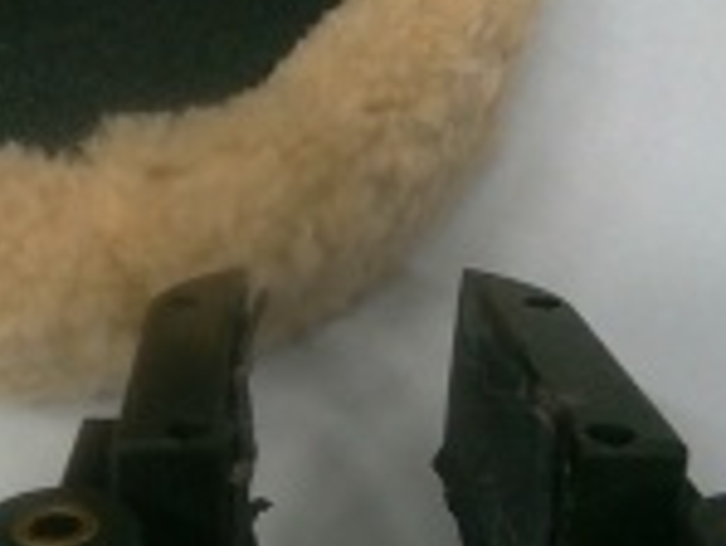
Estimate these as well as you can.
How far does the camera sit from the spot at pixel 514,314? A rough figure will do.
Around 93 mm.

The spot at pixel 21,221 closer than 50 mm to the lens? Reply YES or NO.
NO.

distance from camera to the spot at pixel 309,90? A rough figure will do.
Around 95 mm.

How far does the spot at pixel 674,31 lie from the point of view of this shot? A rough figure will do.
Around 158 mm.

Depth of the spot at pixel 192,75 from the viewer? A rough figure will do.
Around 97 mm.

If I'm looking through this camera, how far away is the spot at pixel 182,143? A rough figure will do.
Around 93 mm.

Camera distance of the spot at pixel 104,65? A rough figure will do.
Around 97 mm.

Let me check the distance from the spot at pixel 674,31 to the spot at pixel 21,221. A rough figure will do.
Around 104 mm.

